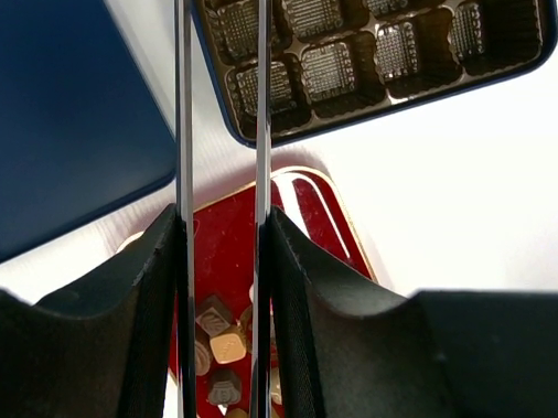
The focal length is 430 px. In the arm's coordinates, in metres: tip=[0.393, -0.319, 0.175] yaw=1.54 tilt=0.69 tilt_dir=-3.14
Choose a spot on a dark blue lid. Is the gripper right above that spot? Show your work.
Dark blue lid: pixel (22, 125)
Going straight down, the gripper lands at: (230, 148)
Gap right in the picture ≈ -0.146 m
Gap up in the picture ≈ 0.016 m
Picture right, in the arm's axes = (cos(yaw), sin(yaw)) = (cos(1.54), sin(1.54)) = (0.031, 1.000)
Picture up, in the arm's axes = (-sin(yaw), cos(yaw)) = (-1.000, 0.031)
Move = gap right × picture right + gap up × picture up = -0.146 × (0.031, 1.000) + 0.016 × (-1.000, 0.031) = (-0.021, -0.146) m
New position = tip + move = (0.393, -0.319) + (-0.021, -0.146) = (0.372, -0.465) m
Length of the move = √((-0.021)² + (-0.146)²) = 0.148 m
Lined up (within 0.02 m)? 0.148 ≥ 0.02, so no
